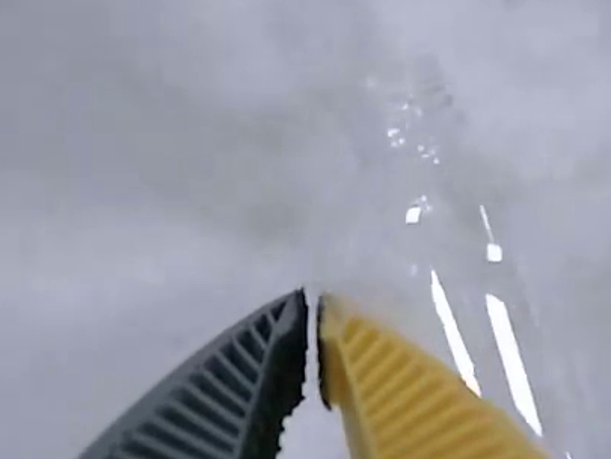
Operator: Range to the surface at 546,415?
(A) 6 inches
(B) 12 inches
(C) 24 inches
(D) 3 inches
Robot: A
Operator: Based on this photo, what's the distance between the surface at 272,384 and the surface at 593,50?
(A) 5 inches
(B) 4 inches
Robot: B
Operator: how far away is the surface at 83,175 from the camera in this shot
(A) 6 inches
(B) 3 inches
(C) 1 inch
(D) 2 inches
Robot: A
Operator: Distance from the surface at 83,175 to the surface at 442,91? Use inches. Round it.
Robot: 3 inches
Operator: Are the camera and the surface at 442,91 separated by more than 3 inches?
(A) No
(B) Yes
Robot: B
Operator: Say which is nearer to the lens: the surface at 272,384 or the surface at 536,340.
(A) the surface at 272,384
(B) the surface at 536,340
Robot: A
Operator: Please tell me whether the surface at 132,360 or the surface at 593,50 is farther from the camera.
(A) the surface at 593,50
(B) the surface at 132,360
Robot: B
